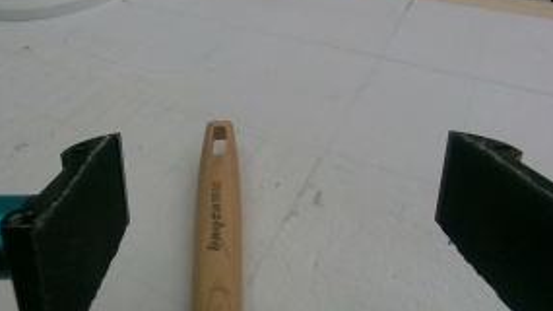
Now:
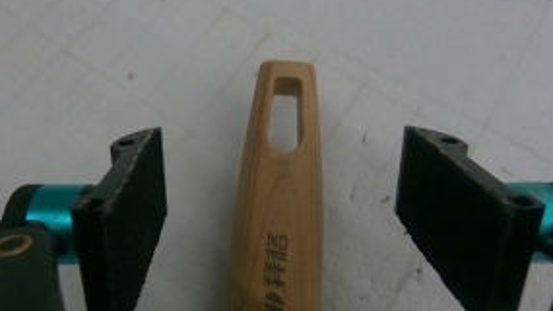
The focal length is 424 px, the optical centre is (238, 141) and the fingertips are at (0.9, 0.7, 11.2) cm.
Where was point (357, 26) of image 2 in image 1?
[259, 115]
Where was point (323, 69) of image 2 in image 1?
[242, 135]
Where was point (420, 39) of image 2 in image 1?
[291, 118]
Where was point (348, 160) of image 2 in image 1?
[257, 171]
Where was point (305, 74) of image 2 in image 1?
[227, 124]
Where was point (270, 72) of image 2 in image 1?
[211, 125]
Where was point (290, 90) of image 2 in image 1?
[221, 135]
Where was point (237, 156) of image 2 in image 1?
[197, 177]
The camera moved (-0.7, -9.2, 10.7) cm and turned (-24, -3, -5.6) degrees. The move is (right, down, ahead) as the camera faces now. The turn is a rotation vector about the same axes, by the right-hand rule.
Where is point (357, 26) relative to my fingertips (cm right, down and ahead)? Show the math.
Same point in image 1: (259, 115)
Lens distortion: small
Without the rotation = (259, 115) rotated by (24, 3, 5.6) degrees = (298, -76)
Shift in y = -76 - 26 = -102 px
Pixels from centre = -76 - 141 = -217 px
Depth = (focal length · move down - pixels from centre · move ahead) / shift = (424 · (-9.2) - (-217) · 10.7) / (-102) = (-3900.8 - (-2321.9)) / (-102) = -1578.9 / (-102) = 15.5 cm
Right of the camera = (x - centre x) · depth / focal length = (357 - 238) · 15.5 / 424 = 4.4 cm
Down from the camera = (y - centre y) · depth / focal length = (26 - 141) · 15.5 / 424 = -4.2 cm
Offset = (right, down, depth) - fingertips = (4.4, -4.2, 15.5) - (0.9, 0.7, 11.2) = (3.5, -4.9, 4.3) cm
Is that point where the fingertips would close? no
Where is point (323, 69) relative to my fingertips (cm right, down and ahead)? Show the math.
Same point in image 1: (242, 135)
Lens distortion: small
Without the rotation = (242, 135) rotated by (24, 3, 5.6) degrees = (276, -53)
Shift in y = -53 - 69 = -122 px
Pixels from centre = -53 - 141 = -194 px
Depth = (focal length · move down - pixels from centre · move ahead) / shift = (424 · (-9.2) - (-194) · 10.7) / (-122) = (-3900.8 - (-2075.8)) / (-122) = -1825 / (-122) = 15.0 cm
Right of the camera = (x - centre x) · depth / focal length = (323 - 238) · 15.0 / 424 = 3.0 cm
Down from the camera = (y - centre y) · depth / focal length = (69 - 141) · 15.0 / 424 = -2.5 cm
Offset = (right, down, depth) - fingertips = (3.0, -2.5, 15.0) - (0.9, 0.7, 11.2) = (2.1, -3.2, 3.8) cm
Is that point where the fingertips would close? no
